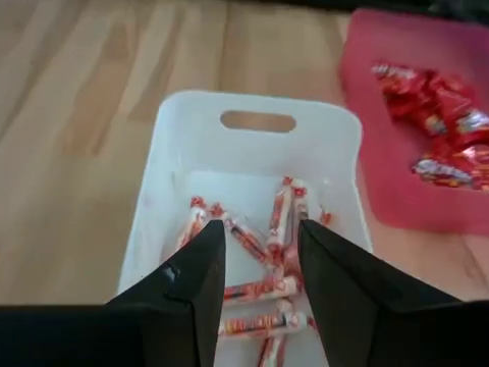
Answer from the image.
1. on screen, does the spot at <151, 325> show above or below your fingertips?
below
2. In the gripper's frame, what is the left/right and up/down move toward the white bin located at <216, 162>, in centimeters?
left by 2.9 cm, down by 2.7 cm
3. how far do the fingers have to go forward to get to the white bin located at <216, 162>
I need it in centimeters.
approximately 17.0 cm
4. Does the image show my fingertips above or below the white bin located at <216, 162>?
below
